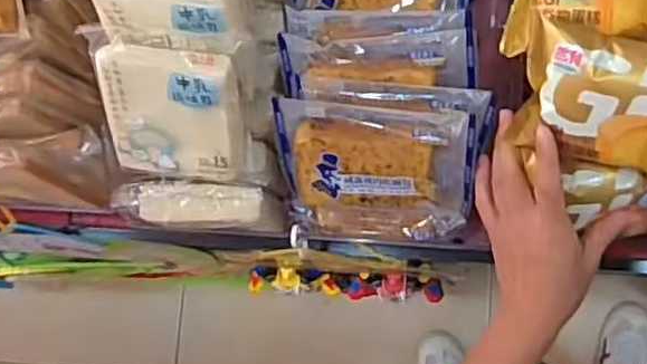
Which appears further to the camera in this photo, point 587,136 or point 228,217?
point 228,217

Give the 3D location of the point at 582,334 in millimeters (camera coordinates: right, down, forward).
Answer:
(492, 288, 1333)

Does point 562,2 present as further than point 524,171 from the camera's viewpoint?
No

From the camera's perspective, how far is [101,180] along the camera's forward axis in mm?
637

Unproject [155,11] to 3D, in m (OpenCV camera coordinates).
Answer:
(-0.122, -0.126, 0.537)

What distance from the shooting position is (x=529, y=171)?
504mm

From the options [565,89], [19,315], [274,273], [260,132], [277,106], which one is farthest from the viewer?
[19,315]

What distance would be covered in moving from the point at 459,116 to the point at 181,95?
0.207 m

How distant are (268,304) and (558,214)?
1.045 meters

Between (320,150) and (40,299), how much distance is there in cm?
127.6

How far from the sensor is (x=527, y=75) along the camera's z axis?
479mm

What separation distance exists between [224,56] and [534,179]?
242 millimetres

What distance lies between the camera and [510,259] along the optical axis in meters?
0.533

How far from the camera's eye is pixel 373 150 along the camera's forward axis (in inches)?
22.03

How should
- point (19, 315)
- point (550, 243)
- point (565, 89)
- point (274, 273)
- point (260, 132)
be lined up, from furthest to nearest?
point (19, 315) > point (274, 273) > point (260, 132) > point (550, 243) > point (565, 89)

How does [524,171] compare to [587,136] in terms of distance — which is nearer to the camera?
[587,136]

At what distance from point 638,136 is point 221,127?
30.2cm

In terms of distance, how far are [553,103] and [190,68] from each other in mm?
256

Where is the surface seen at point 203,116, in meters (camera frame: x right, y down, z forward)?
(-0.091, -0.051, 0.558)

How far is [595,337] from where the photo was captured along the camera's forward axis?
1.319 metres

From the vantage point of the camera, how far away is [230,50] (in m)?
0.541

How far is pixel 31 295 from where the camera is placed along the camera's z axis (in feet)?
5.417

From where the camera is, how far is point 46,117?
61.4cm
